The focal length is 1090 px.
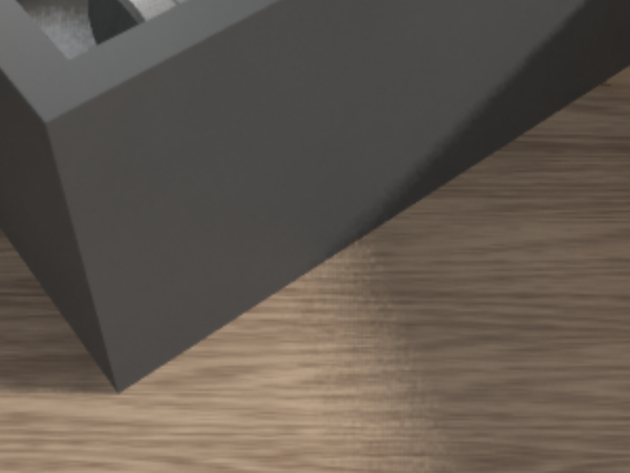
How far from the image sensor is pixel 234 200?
0.959 ft

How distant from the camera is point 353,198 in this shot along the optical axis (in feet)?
1.10

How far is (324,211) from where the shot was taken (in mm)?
328

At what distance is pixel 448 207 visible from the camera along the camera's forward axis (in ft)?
1.19

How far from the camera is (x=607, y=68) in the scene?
39.1 cm
